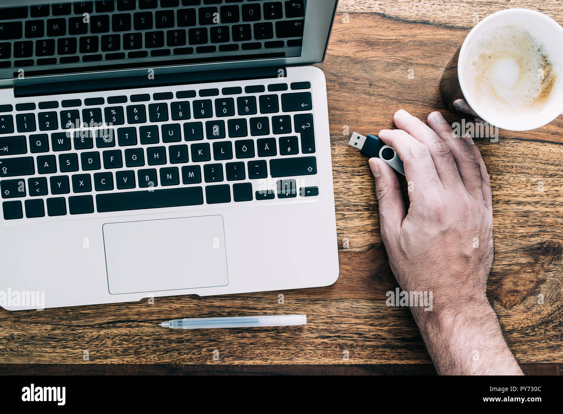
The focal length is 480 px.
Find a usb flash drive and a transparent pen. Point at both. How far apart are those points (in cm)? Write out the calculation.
Usb flash drive: at (376, 150), depth ≈ 44.3 cm
Transparent pen: at (234, 322), depth ≈ 44.4 cm
Offset across the image ≈ 20.6 cm
Depth offset = 44.4 - 44.3 = 0.1 cm
Distance = sqrt(offset across the image^2 + depth offset^2) = sqrt(20.6^2 + 0.1^2) = 20.6 cm
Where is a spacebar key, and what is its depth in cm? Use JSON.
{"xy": [148, 199], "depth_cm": 41.7}
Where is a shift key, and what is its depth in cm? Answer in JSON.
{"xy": [292, 166], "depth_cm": 41.5}
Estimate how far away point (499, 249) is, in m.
0.451
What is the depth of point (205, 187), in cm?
41.7
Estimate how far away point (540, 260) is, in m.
0.452
